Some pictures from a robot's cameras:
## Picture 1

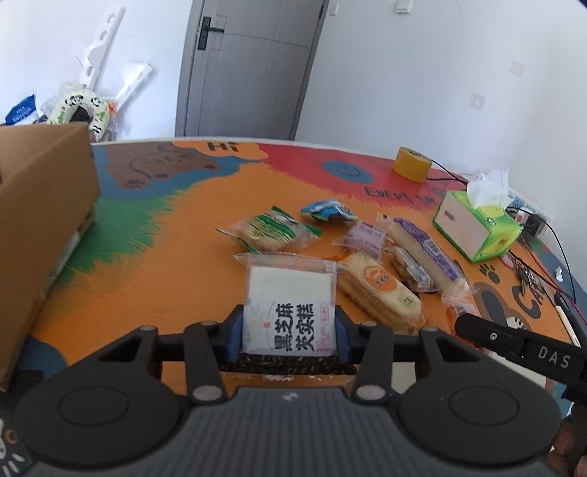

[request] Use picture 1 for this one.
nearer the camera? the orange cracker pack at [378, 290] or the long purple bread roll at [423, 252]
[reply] The orange cracker pack.
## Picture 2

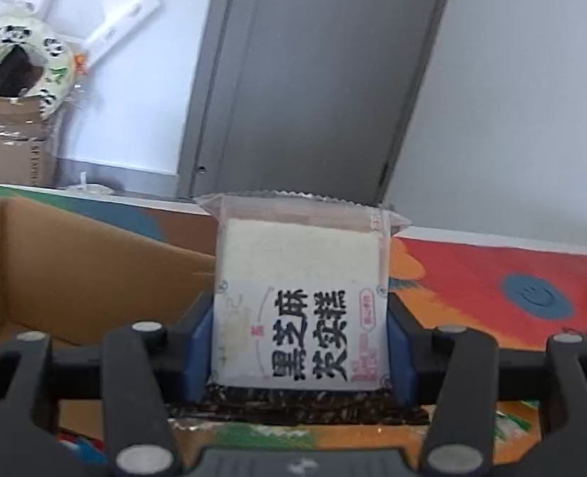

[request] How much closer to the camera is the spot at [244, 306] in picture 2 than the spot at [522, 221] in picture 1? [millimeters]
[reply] 373 millimetres.
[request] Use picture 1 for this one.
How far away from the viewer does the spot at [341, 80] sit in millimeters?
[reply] 1377 millimetres.
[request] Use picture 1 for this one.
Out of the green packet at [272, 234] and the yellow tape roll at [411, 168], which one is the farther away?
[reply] The yellow tape roll.
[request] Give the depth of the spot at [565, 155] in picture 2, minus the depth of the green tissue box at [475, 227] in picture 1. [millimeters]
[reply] 906 millimetres.
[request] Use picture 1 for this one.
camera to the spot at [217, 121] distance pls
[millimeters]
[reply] 1710 millimetres.
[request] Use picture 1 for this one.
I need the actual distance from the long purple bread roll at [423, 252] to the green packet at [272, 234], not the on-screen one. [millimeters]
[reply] 154 millimetres.
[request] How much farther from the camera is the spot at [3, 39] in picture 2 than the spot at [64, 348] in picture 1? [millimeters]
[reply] 1156 millimetres.
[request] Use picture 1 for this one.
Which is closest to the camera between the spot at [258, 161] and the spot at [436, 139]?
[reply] The spot at [258, 161].
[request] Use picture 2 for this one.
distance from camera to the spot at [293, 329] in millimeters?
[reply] 132 millimetres.
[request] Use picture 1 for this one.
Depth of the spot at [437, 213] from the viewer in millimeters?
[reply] 369 millimetres.
